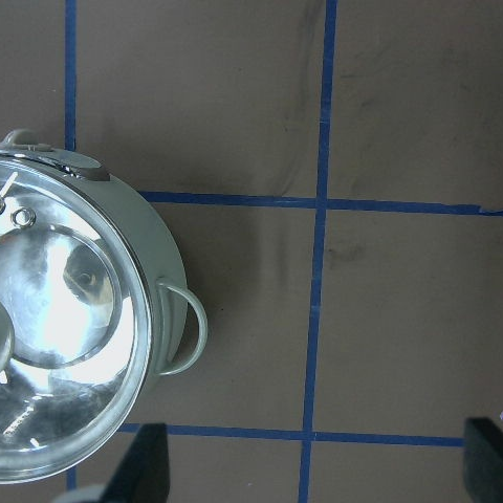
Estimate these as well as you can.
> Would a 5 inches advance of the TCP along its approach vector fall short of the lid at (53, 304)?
yes
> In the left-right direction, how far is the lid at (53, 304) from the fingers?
8.1 inches left
